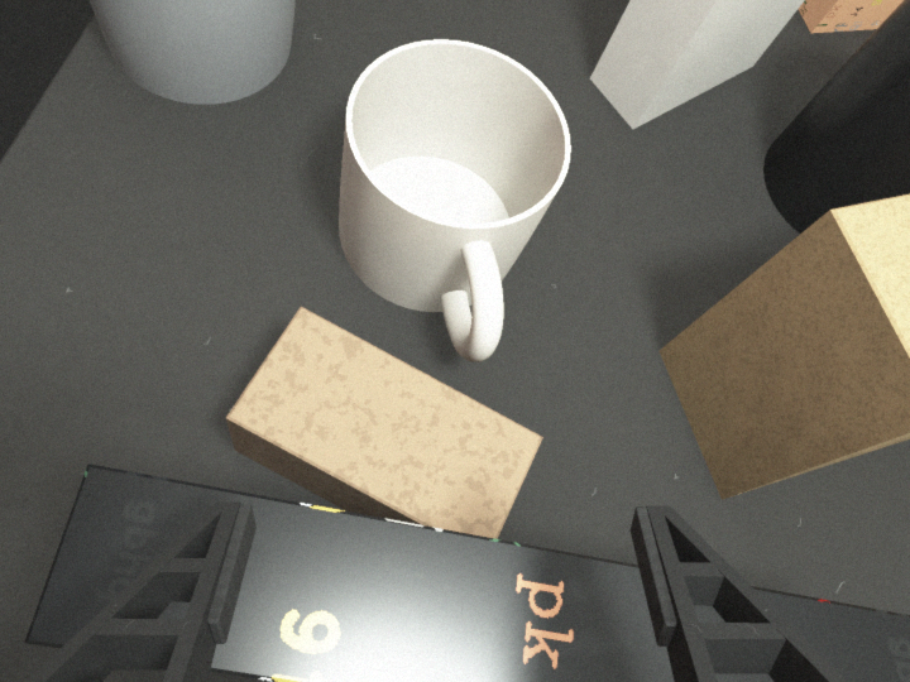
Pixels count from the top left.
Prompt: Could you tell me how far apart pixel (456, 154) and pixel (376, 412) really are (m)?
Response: 0.130

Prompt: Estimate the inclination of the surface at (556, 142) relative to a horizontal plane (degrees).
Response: 90

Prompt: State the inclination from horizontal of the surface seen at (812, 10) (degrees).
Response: 90

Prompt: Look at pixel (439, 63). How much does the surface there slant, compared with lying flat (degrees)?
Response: 90

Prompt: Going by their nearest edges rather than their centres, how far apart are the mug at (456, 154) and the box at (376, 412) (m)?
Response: 0.015

